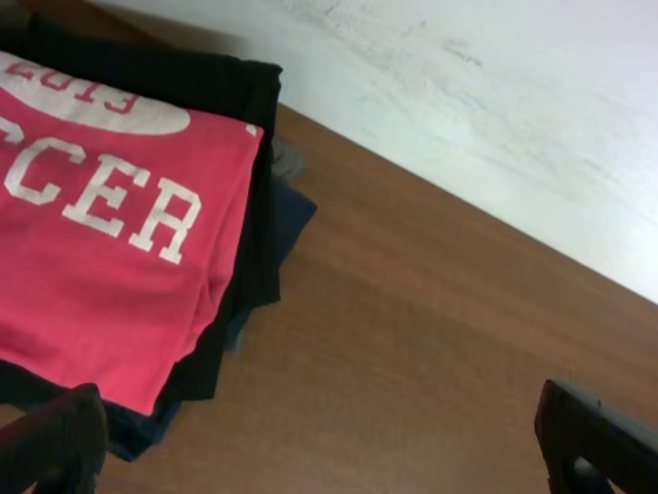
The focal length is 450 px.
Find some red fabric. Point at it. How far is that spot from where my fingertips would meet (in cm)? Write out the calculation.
Where the fingertips would meet: pixel (320, 406), depth ≈ 9.5 cm
Red fabric: pixel (41, 292), depth ≈ 26.8 cm
Forward = object depth - fingertip depth = 26.8 - 9.5 = 17.3 cm
Right of the fingertips ≈ -17.0 cm
Down from the fingertips ≈ -0.7 cm
Distance = sqrt(forward^2 + right^2 + down^2) = sqrt(17.3^2 + (-17.0)^2 + (-0.7)^2) = 24.3 cm
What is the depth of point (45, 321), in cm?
27.2
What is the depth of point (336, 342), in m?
0.440
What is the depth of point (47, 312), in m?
0.270
